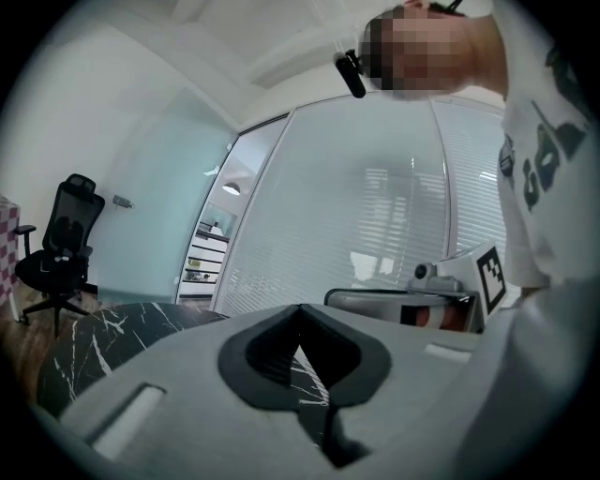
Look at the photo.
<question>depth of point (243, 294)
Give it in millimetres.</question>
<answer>Close to 768 millimetres.</answer>
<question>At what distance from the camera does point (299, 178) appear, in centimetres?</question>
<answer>Its depth is about 78 centimetres.</answer>
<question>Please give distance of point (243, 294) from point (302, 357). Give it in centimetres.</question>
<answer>Straight line: 48 centimetres.</answer>
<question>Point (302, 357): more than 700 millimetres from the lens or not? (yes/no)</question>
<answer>No.</answer>
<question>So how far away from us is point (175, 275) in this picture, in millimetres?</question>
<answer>I'd say 1339 millimetres.</answer>
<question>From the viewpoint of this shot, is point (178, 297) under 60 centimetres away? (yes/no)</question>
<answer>No.</answer>
